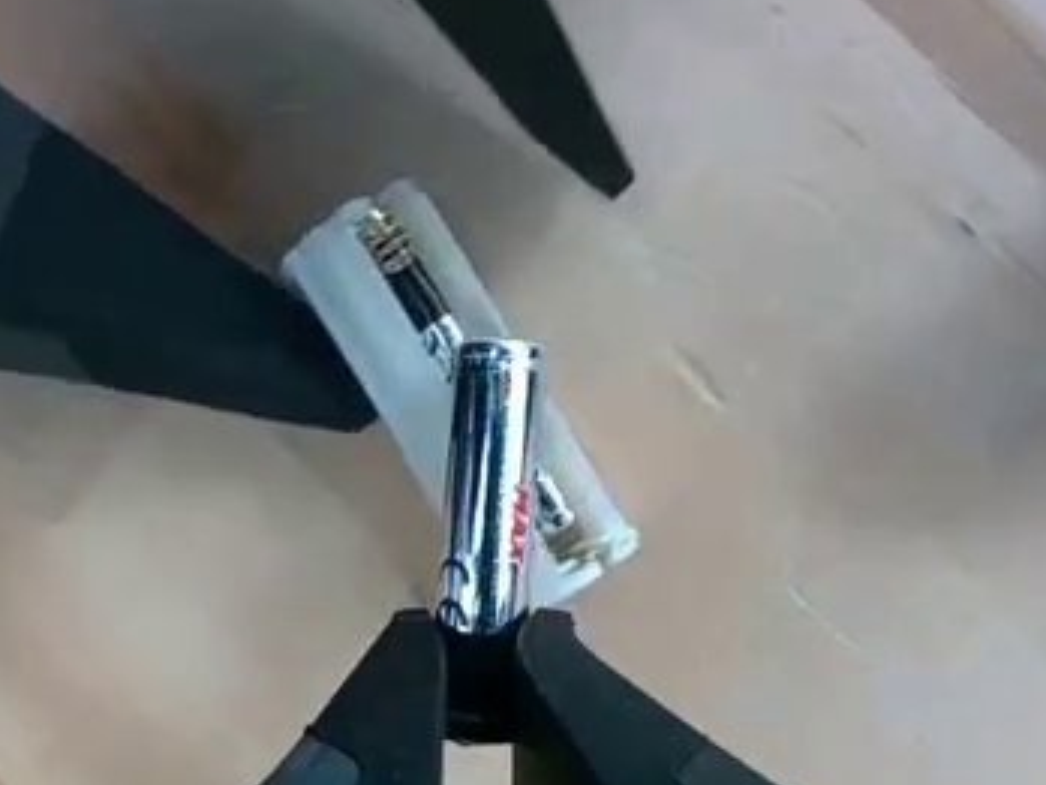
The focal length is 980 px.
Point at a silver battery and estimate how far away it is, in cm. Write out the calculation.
Position in the image: (500, 362)
Opposite edges: (481, 634), (501, 340)
Size in pixels = √((501 - 481)² + (634 - 340)²) = 295 px
True size ≈ 3.1 cm
Depth = focal length × true size / size in pixels = 980 × 3.1 / 295 = 10.3 cm
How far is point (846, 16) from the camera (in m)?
0.111
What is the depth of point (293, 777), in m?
0.070
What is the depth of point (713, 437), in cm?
12.5
